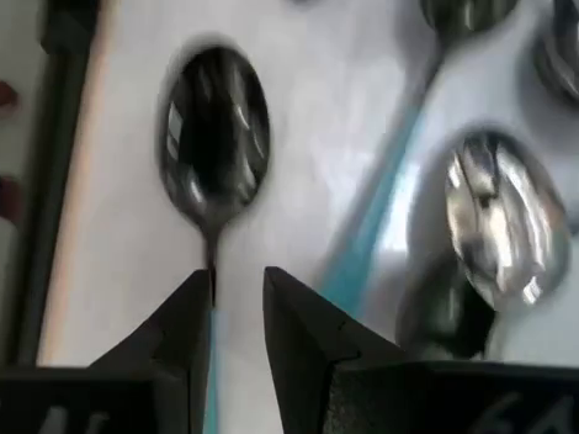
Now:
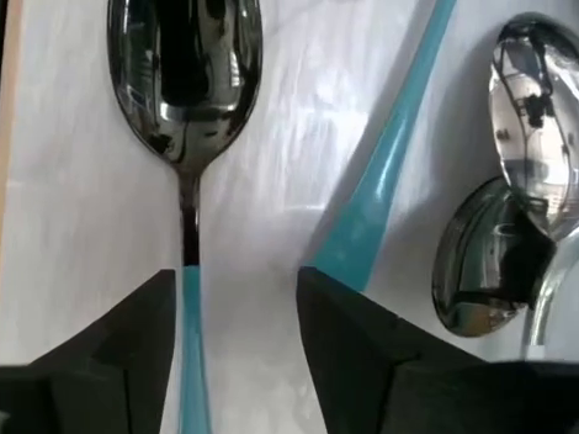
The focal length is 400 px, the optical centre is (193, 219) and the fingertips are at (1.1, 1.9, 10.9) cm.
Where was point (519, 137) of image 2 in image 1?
[473, 220]
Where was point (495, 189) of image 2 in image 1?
[454, 258]
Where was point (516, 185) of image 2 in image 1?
[468, 256]
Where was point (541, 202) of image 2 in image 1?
[489, 274]
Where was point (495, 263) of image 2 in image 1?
[451, 316]
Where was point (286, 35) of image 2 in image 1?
[293, 127]
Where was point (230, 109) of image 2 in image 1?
[245, 186]
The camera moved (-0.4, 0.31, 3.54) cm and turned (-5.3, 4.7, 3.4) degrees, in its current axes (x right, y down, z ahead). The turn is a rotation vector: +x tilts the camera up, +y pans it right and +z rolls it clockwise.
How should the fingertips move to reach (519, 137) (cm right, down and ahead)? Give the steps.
In image 1: (473, 220)
Lens distortion: small
Without the rotation = (473, 220) rotated by (5.3, -4.7, -3.4) degrees = (427, 169)
Parallax in x = 427 - 519 = -92 px
Pixels from centre = 427 - 193 = 234 px
Depth = (focal length · move right - pixels from centre · move ahead) / parallax = (400 · (-0.4) - 234 · 3.54) / (-92) = (-160 - 828.36) / (-92) = -988.36 / (-92) = 10.7 cm
Right of the camera = (x - centre x) · depth / focal length = (519 - 193) · 10.7 / 400 = 8.7 cm
Down from the camera = (y - centre y) · depth / focal length = (137 - 219) · 10.7 / 400 = -2.2 cm
From the fingertips = (right, down, depth) - fingertips = (8.7, -2.2, 10.7) - (1.1, 1.9, 10.9) = (7.6, -4.1, -0.2) cm
Between the fingers? no
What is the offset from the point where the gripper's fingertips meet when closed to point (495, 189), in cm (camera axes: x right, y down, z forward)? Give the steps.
In image 1: (454, 258)
Lens distortion: small
Without the rotation = (454, 258) rotated by (5.3, -4.7, -3.4) degrees = (410, 206)
Parallax in x = 410 - 495 = -85 px
Pixels from centre = 410 - 193 = 217 px
Depth = (focal length · move right - pixels from centre · move ahead) / parallax = (400 · (-0.4) - 217 · 3.54) / (-85) = (-160 - 768.18) / (-85) = -928.18 / (-85) = 10.9 cm
Right of the camera = (x - centre x) · depth / focal length = (495 - 193) · 10.9 / 400 = 8.2 cm
Down from the camera = (y - centre y) · depth / focal length = (189 - 219) · 10.9 / 400 = -0.8 cm
From the fingertips = (right, down, depth) - fingertips = (8.2, -0.8, 10.9) - (1.1, 1.9, 10.9) = (7.1, -2.7, 0.0) cm
Between the fingers? no
